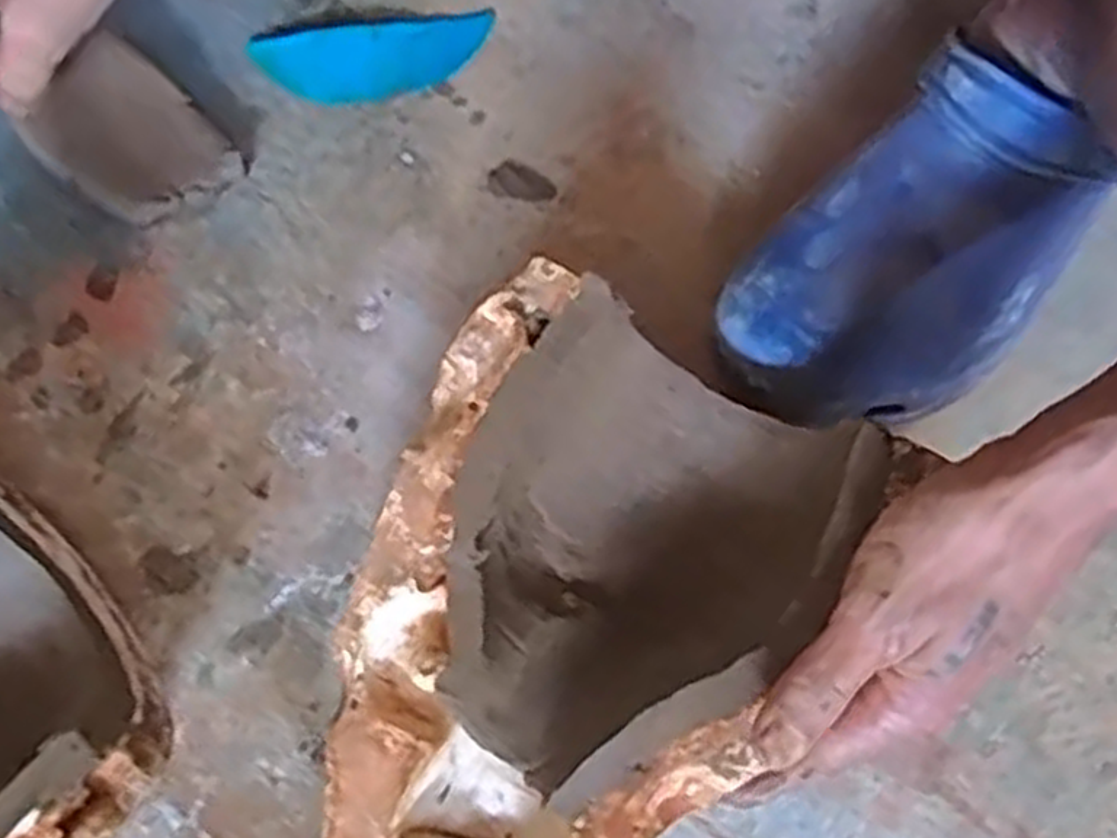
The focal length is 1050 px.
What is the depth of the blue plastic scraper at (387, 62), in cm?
52.2
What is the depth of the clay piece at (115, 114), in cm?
49.8
